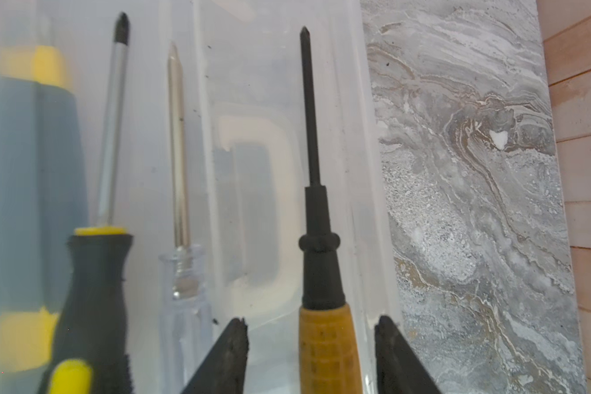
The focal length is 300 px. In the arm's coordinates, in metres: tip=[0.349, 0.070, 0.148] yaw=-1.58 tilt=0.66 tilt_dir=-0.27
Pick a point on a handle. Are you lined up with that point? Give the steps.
Handle: pixel (335, 390)
Spot straight below the gripper: (304, 334)
Offset right in the image ≈ 0.007 m
Offset up in the image ≈ -0.010 m
Image right, in the arm's axes = (cos(yaw), sin(yaw)) = (cos(-1.58), sin(-1.58)) = (-0.009, -1.000)
Image up, in the arm's axes = (-sin(yaw), cos(yaw)) = (1.000, -0.009)
Move = offset right × image right + offset up × image up = 0.007 × (-0.009, -1.000) + (-0.010) × (1.000, -0.009) = (-0.010, -0.007) m
Target = tip + move = (0.349, 0.070) + (-0.010, -0.007) = (0.339, 0.063) m
Distance to move = √((-0.010)² + (-0.007)²) = 0.012 m
Lined up (within 0.02 m)? 0.012 < 0.02, so yes
